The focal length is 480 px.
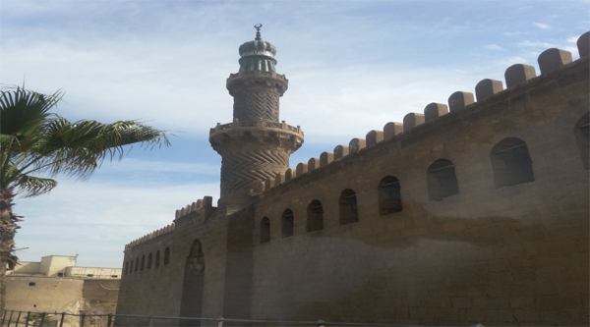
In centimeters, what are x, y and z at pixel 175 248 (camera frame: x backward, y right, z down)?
(-1892, -473, 339)

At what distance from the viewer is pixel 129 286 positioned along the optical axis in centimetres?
2573

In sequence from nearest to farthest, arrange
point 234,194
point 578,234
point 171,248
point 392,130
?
point 578,234 → point 392,130 → point 234,194 → point 171,248

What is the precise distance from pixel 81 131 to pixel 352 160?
598 centimetres

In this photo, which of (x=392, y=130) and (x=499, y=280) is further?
(x=392, y=130)

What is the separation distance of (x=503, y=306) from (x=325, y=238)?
16.3 feet

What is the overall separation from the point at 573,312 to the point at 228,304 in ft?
31.8

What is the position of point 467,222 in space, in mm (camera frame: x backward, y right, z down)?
(-7977, 2881, 985)

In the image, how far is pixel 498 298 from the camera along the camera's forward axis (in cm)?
729

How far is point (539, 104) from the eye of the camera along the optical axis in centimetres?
716

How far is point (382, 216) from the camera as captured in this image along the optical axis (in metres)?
9.92

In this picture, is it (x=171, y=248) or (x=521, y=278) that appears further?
(x=171, y=248)

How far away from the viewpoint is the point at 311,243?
12.0 m

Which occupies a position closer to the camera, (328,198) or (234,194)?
(328,198)

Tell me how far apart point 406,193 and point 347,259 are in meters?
2.27

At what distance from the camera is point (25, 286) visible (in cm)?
3331

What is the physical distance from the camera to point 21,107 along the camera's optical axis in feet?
22.0

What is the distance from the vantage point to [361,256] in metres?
10.2

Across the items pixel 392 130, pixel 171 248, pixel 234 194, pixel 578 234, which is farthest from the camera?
pixel 171 248

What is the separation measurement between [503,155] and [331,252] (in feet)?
15.6

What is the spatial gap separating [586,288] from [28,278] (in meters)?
36.2

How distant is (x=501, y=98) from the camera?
7.75 metres

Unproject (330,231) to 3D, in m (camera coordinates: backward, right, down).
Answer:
(-11.41, 0.86, 1.62)
